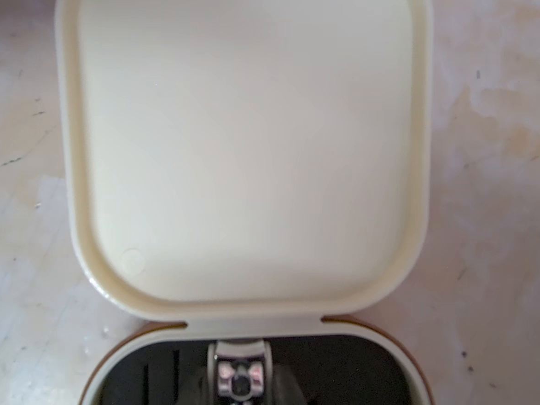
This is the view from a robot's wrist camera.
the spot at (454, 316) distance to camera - 5 in
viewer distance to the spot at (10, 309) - 4 in
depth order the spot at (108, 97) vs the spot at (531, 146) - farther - The spot at (531, 146)
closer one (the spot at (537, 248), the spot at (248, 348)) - The spot at (248, 348)
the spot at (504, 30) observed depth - 6 in
